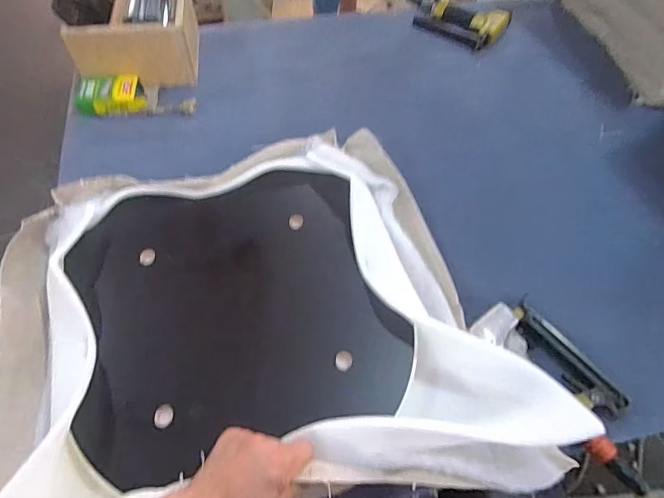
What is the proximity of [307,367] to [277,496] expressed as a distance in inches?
6.07

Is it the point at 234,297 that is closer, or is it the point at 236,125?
the point at 234,297

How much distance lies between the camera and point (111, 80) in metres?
0.84

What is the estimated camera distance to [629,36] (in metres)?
0.95

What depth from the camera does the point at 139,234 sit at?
2.101 ft

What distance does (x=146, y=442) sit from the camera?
503mm

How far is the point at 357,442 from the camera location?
486 mm

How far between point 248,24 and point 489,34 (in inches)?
22.10

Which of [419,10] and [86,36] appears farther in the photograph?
[419,10]

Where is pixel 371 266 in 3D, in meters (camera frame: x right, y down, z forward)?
(0.055, 0.024, 0.637)

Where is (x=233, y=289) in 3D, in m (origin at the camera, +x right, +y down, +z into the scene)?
(-0.136, 0.055, 0.611)

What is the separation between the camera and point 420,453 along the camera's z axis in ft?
1.59

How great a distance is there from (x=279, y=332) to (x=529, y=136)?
64.9 cm

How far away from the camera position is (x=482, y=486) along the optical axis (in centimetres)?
46.6

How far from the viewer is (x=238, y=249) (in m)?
0.65

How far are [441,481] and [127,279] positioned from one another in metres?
0.46

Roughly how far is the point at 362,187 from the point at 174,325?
34.0 centimetres

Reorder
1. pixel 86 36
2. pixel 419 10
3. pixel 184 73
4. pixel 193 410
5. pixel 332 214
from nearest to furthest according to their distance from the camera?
1. pixel 193 410
2. pixel 332 214
3. pixel 86 36
4. pixel 184 73
5. pixel 419 10

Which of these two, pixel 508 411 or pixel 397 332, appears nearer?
pixel 508 411

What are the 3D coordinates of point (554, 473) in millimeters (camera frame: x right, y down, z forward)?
(214, 215, 454)

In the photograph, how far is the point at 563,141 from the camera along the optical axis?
88.6cm

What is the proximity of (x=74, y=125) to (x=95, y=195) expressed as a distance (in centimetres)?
27.3

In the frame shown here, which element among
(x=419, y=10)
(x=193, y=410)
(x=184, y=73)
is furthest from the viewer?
(x=419, y=10)
